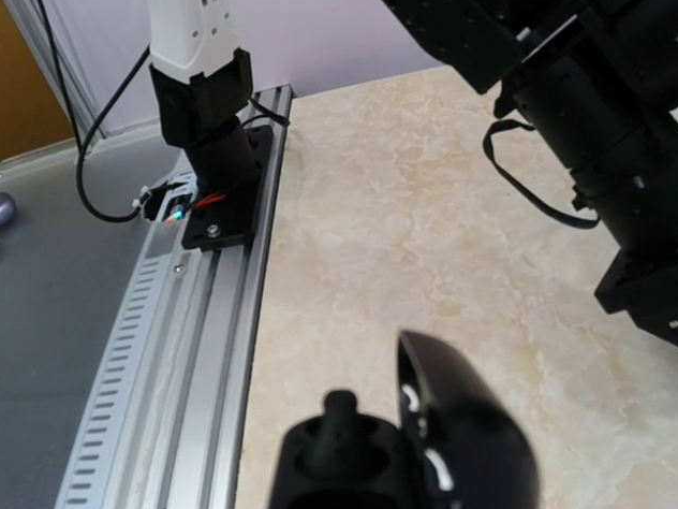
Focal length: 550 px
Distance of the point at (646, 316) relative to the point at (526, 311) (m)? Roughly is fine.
0.10 m
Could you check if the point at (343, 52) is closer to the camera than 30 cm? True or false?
false
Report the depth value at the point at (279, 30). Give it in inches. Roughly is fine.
27 in
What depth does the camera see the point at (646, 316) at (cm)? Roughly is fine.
25 cm
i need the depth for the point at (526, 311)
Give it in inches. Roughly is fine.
14 in
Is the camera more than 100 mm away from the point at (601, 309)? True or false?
true
